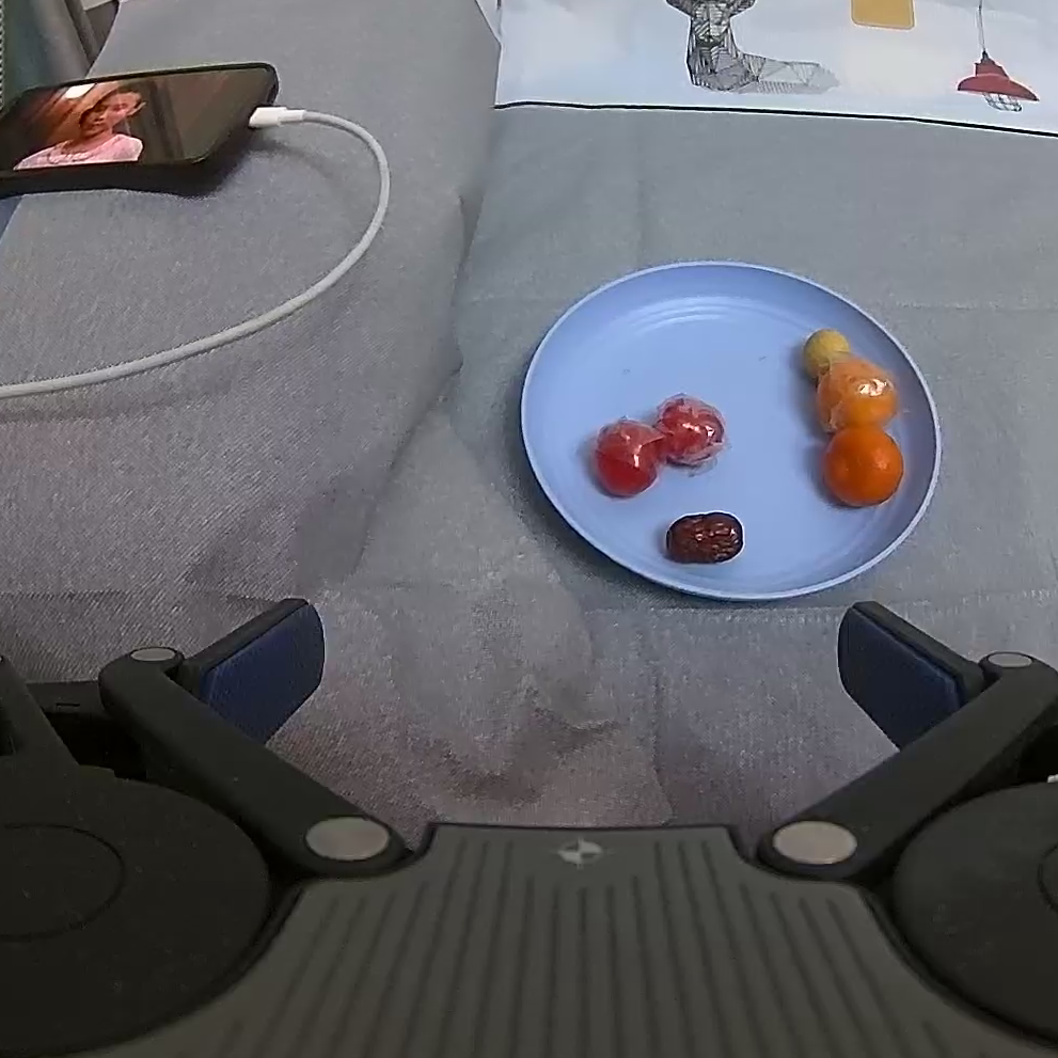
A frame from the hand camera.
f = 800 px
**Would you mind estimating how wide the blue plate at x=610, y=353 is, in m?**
The blue plate at x=610, y=353: about 0.201 meters.

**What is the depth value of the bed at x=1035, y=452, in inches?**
14.7 inches, roughly.

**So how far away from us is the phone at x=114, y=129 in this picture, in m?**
The depth is 0.280 meters.

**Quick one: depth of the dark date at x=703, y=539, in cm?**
The camera is 33.1 centimeters from the dark date at x=703, y=539.

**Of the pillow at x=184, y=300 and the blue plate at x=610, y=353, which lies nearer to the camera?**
The pillow is closest.

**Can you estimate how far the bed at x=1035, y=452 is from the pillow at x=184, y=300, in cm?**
I get 40.2 centimeters.

